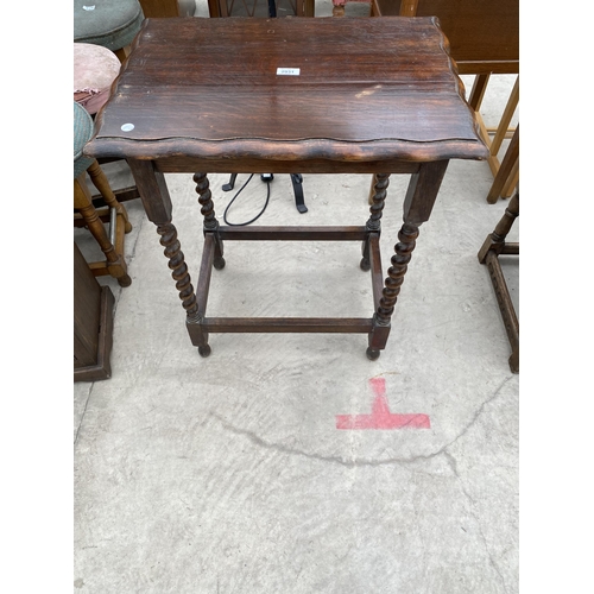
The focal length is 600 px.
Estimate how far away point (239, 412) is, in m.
1.307
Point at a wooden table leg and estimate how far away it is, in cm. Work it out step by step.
Location: (405, 246)
Opposite edges: (370, 358), (431, 163)
Span in the image = sqrt((431 - 370)^2 + (358 - 163)^2) = 204 px
Real span: about 36.0 cm
Depth = focal length * real span / span in the image = 600 * 36.0 / 204 = 105.9 cm
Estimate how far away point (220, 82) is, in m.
0.994
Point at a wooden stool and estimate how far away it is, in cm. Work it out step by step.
Location: (90, 212)
Opposite edges: (74, 102), (121, 285)
Span in the image = sqrt((121 - 74)^2 + (285 - 102)^2) = 189 px
Real span: about 44.7 cm
Depth = focal length * real span / span in the image = 600 * 44.7 / 189 = 141.9 cm
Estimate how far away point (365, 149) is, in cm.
89.8
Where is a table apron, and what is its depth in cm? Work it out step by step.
Location: (282, 165)
Opposite edges: (156, 165), (419, 165)
Span in the image = 419 - 156 = 263 px
Real span: about 42.7 cm
Depth = focal length * real span / span in the image = 600 * 42.7 / 263 = 97.4 cm
